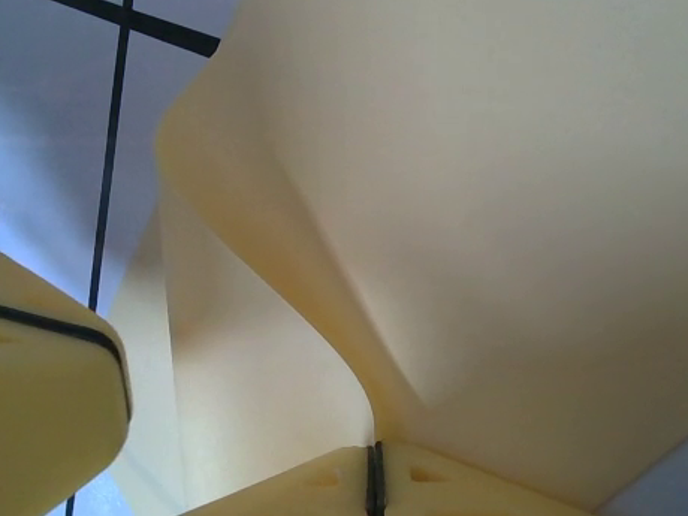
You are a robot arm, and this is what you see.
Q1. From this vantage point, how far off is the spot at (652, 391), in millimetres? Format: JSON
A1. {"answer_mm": 68}

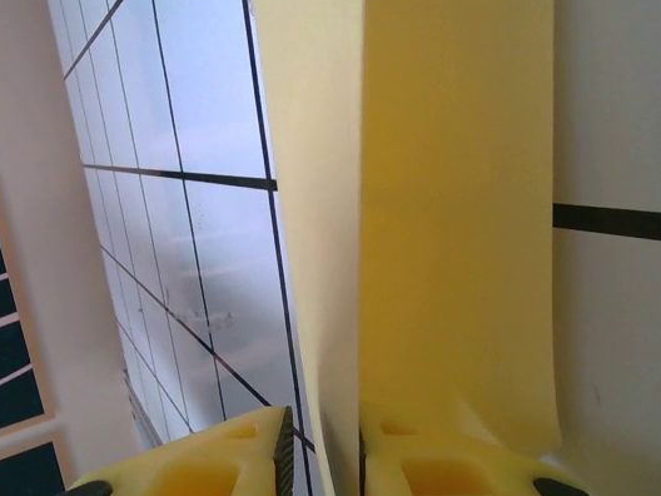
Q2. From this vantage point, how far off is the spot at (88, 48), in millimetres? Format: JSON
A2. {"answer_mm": 393}

